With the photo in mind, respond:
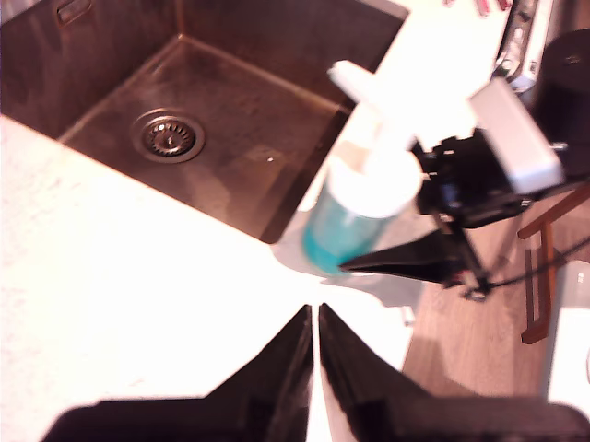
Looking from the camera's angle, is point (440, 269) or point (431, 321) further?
point (431, 321)

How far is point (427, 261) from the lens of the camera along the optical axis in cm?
29.1

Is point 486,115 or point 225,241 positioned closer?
point 486,115

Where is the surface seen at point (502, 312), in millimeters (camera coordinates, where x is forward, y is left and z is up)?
(1336, -628, -266)

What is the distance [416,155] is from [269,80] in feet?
1.547

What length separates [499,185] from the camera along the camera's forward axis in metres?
0.282

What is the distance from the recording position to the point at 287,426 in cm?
8.4

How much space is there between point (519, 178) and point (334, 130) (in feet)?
1.661

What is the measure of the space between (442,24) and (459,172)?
1.215 ft

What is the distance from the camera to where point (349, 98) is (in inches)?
27.66

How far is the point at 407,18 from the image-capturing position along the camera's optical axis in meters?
0.563

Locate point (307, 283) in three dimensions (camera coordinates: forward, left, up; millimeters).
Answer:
(336, -2, -44)

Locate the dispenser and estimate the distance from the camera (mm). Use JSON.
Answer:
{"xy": [373, 180], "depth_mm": 255}

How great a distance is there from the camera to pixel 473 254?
28.9 cm

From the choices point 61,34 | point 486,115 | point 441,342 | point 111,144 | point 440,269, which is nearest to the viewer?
point 486,115

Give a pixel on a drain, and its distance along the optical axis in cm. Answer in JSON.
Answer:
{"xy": [167, 136], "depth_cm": 63.5}

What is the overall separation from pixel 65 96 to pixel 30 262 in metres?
0.358

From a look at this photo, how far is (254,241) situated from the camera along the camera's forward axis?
34.5cm

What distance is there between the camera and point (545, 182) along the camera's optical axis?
0.219 metres

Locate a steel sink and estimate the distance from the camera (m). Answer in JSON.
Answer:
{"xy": [91, 75], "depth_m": 0.591}
